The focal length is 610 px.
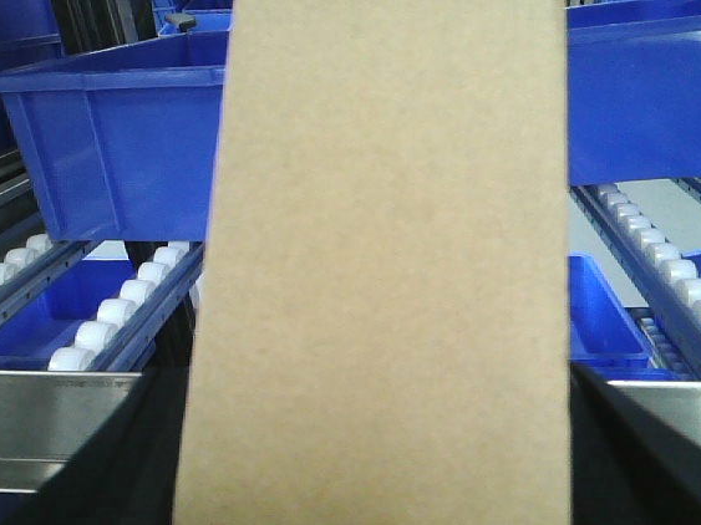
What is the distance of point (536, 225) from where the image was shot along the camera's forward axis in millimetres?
78

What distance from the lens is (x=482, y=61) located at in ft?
0.27

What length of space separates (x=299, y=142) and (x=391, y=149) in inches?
0.49

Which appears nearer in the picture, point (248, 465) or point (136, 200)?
point (248, 465)

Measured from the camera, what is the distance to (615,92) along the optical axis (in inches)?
24.53

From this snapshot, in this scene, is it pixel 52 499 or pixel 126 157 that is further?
pixel 126 157

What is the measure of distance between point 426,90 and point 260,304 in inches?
1.41

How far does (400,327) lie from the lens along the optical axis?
79mm

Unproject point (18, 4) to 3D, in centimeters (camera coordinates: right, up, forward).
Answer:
(-52.5, 40.9, 96.9)

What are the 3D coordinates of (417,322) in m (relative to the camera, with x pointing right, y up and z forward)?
(0.008, -0.008, 0.078)

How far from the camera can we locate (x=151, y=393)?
9.7 cm

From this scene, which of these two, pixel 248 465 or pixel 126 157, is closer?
pixel 248 465

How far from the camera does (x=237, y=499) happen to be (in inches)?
3.07

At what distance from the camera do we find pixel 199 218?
2.008ft

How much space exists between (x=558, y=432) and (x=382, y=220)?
3.4cm

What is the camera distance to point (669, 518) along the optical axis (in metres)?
0.07

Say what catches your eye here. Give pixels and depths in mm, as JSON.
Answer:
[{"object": "steel lip", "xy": [44, 421], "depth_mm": 393}]

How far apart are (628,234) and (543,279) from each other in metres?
0.65
